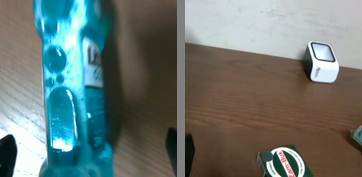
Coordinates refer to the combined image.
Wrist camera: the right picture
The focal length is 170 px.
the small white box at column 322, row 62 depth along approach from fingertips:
40.0 cm
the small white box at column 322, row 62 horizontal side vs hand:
right
